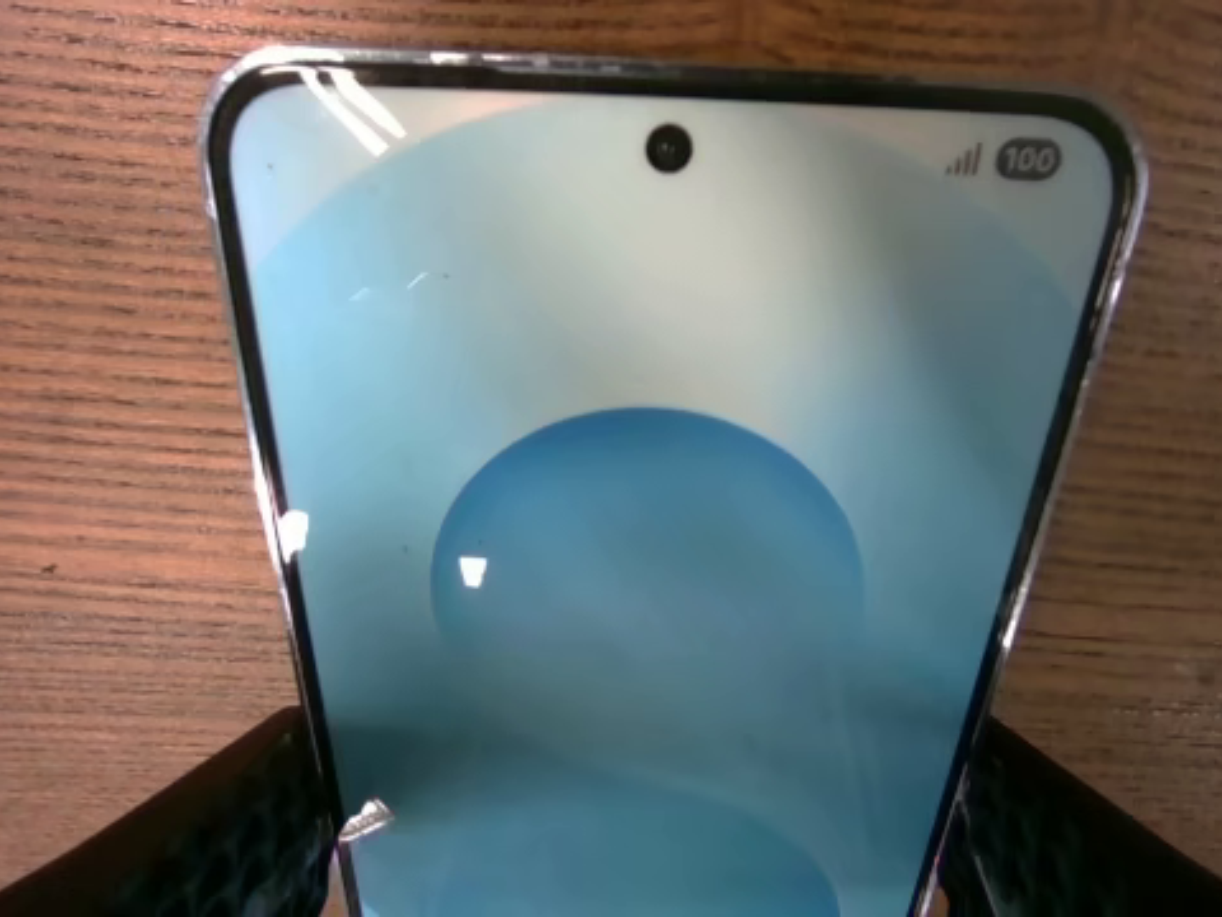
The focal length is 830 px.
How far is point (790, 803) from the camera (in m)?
0.09
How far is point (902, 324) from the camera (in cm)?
6.4
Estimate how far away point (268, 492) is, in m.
0.07
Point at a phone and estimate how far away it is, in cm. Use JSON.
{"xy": [670, 314], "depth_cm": 6.4}
